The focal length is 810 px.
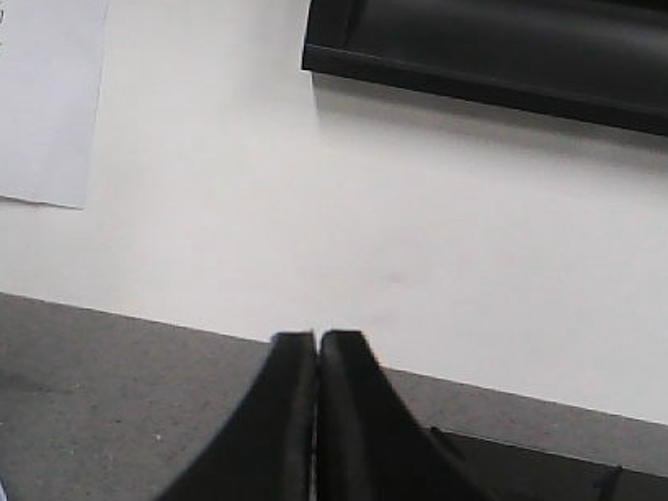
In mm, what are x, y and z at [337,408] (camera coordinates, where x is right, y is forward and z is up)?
(0, 95, -18)

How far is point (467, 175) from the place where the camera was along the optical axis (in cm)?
79.1

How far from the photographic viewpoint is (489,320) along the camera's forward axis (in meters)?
0.84

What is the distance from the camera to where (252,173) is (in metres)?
0.81

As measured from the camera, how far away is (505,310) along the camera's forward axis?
0.84 meters

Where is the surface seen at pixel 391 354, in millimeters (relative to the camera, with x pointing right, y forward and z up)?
(61, 863, -109)

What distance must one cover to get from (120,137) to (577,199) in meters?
0.46

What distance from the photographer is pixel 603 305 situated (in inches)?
32.61

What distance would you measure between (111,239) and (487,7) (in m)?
0.44

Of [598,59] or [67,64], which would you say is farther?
[67,64]

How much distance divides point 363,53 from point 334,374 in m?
0.62

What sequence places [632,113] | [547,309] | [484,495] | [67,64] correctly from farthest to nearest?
[547,309]
[67,64]
[632,113]
[484,495]

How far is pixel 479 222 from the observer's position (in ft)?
2.65

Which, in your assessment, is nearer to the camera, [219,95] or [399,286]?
[219,95]

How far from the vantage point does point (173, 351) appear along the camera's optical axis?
81.6cm

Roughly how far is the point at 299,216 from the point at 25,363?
0.29 m

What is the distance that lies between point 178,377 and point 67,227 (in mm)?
206

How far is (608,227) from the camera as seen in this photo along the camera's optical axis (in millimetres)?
799

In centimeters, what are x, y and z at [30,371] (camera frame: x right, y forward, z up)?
(-27.5, 74.5, -10.9)

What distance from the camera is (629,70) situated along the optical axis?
27.53 inches

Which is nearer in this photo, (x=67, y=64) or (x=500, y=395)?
(x=67, y=64)

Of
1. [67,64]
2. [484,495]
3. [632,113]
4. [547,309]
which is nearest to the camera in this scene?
[484,495]

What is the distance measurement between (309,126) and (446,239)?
17.9 cm
